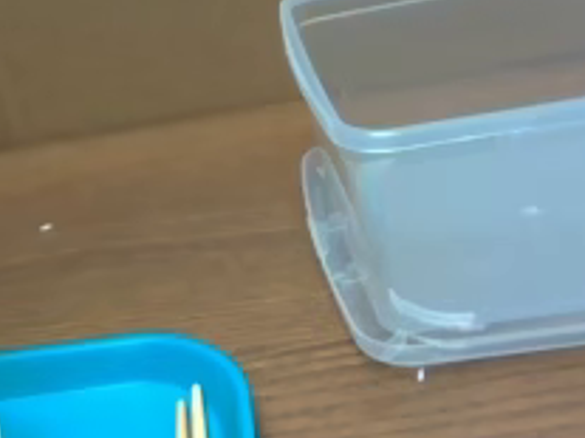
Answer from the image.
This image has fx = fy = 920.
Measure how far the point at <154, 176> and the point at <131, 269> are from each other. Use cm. approximately 10.3 centimeters
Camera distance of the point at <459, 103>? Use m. approximately 0.521 meters
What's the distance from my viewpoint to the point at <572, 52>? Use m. approximately 0.517 meters
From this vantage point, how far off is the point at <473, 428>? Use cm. approximately 36.4 centimeters
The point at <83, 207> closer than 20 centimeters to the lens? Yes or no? no
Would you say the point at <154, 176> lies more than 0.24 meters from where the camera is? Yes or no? yes
